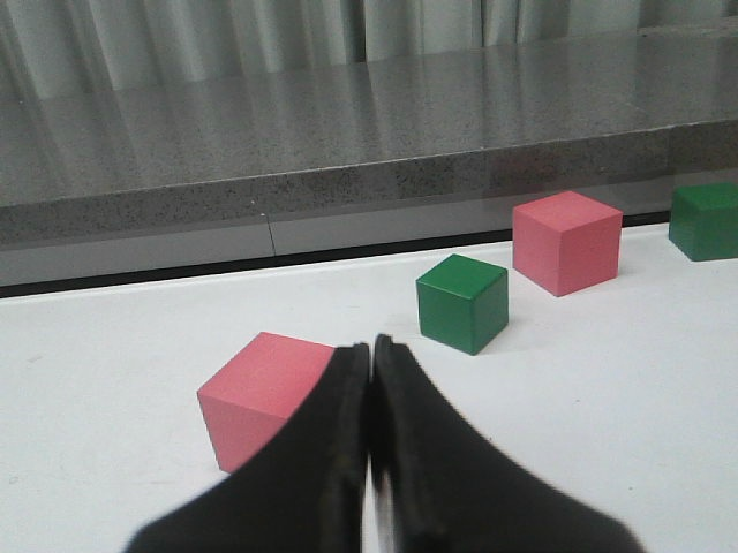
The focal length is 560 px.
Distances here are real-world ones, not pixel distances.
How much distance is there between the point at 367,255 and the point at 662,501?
342 mm

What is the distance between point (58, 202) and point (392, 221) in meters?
0.309

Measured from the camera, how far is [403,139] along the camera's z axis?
56.6 centimetres

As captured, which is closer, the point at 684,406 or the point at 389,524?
the point at 389,524

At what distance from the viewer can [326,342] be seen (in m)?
0.445

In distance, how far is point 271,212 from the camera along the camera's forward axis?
537 mm

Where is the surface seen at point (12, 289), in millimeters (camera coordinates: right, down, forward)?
(-360, 39, 574)

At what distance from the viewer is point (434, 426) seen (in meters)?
0.083

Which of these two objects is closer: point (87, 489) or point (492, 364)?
point (87, 489)

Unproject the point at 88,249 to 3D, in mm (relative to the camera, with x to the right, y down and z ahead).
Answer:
(-276, -2, 559)

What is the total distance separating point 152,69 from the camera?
1152mm

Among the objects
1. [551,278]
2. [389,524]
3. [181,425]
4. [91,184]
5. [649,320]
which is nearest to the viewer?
[389,524]

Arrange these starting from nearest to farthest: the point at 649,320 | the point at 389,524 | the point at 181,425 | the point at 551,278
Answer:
the point at 389,524
the point at 181,425
the point at 649,320
the point at 551,278

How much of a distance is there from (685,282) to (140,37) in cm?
106.7

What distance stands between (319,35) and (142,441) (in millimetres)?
936

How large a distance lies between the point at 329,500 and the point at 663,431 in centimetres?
32.5

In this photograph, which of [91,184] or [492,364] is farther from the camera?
[91,184]

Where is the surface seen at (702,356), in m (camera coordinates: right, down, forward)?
(0.221, 0.070, 0.378)

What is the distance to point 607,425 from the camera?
338mm

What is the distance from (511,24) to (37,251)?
0.905 metres

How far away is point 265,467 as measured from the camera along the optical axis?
73mm

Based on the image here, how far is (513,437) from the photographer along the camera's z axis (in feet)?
1.113

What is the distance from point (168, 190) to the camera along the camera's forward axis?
52.2cm
